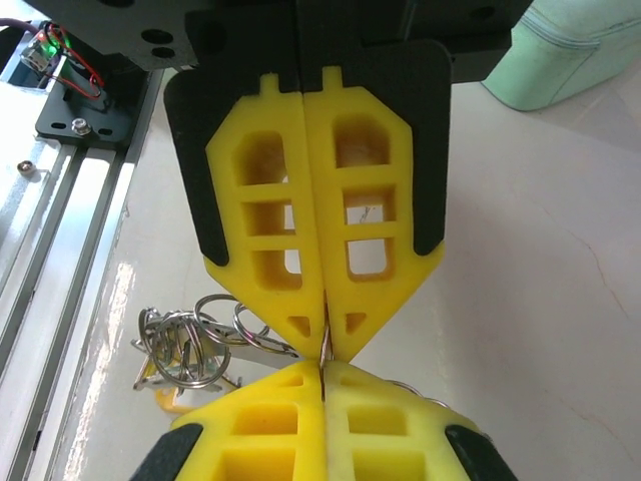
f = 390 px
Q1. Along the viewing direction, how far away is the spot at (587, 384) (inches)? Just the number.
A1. 11.7

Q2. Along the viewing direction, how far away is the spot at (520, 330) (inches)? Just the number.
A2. 12.2

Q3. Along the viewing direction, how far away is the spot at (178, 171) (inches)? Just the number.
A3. 12.6

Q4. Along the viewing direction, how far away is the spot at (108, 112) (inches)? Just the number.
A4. 12.9

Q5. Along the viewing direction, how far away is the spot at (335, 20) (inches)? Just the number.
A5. 2.6

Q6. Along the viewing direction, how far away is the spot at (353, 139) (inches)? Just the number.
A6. 3.1

